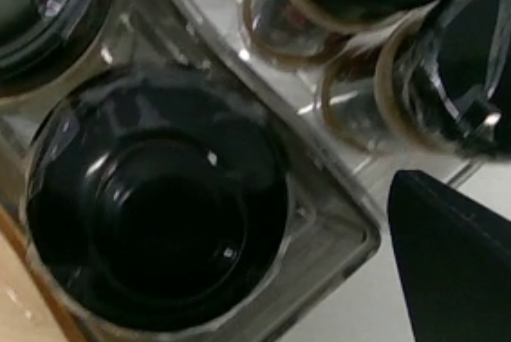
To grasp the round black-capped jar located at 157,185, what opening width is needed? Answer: around 0.051 m
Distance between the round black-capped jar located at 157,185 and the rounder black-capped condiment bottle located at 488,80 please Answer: around 0.075 m
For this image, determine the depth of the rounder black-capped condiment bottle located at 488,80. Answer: around 0.150 m
